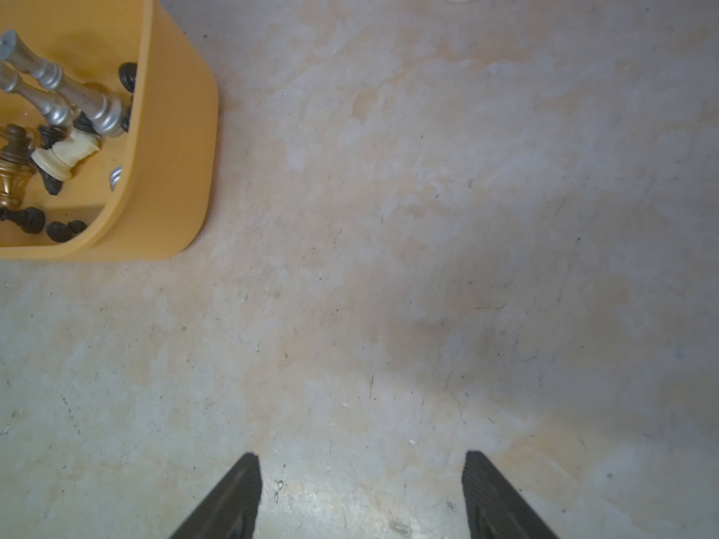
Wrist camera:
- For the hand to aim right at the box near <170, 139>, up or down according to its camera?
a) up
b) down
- a
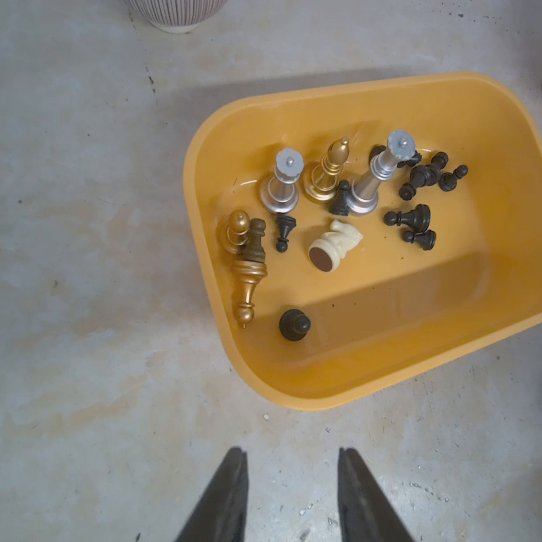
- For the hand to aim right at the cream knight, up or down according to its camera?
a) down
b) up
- b
